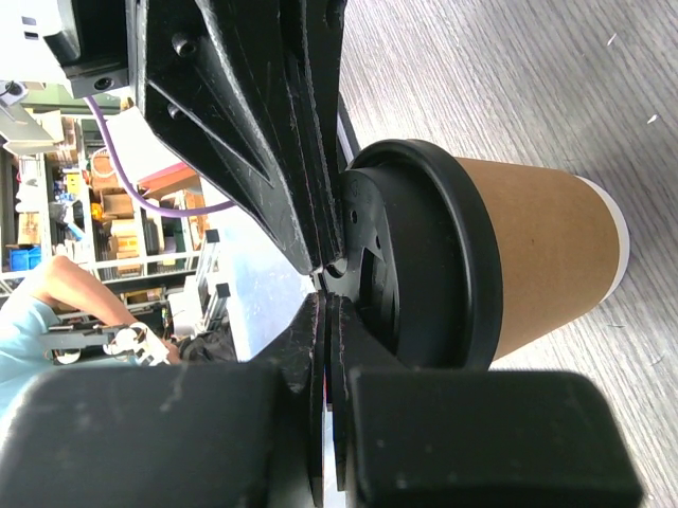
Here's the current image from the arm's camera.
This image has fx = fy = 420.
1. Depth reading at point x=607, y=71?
approx. 156 mm
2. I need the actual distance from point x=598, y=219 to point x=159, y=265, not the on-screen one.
approx. 4188 mm
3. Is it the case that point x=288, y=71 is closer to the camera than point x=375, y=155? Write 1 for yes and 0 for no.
1
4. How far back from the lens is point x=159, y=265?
approx. 3920 mm
